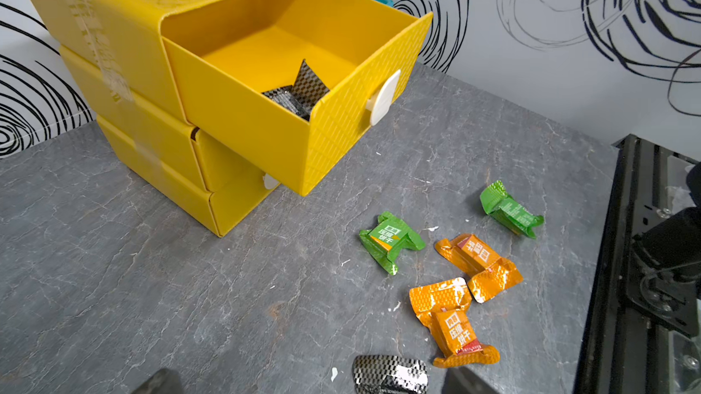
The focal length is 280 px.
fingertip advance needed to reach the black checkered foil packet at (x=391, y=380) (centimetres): 10.9
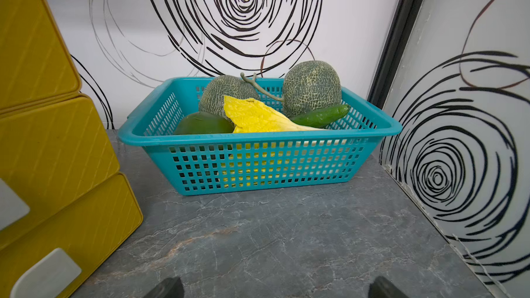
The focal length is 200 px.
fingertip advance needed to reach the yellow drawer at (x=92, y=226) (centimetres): 8.2
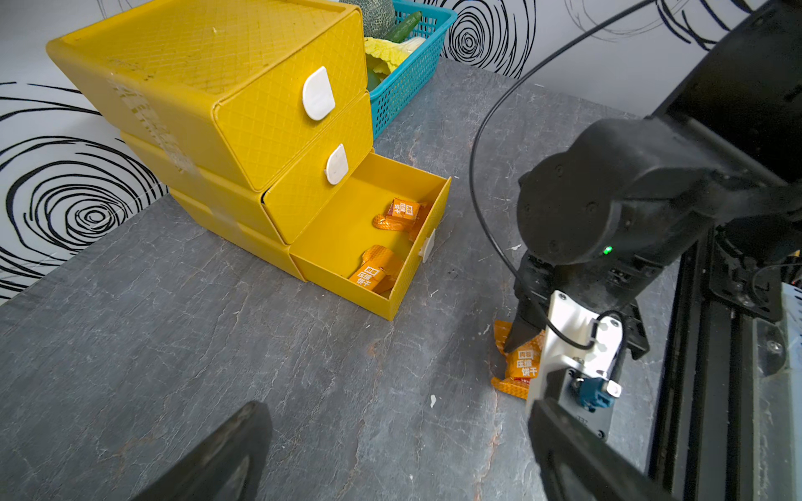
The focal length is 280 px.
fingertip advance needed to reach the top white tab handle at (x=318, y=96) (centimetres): 22.1
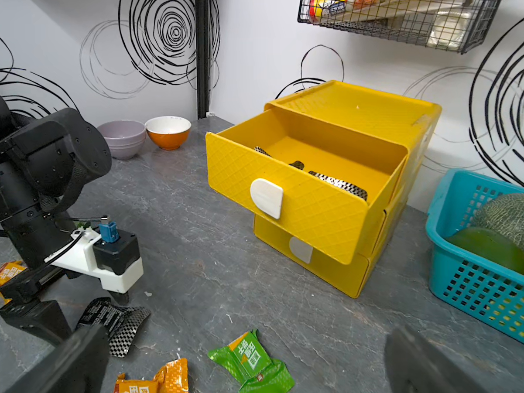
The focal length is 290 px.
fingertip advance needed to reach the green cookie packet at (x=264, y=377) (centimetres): 12.6
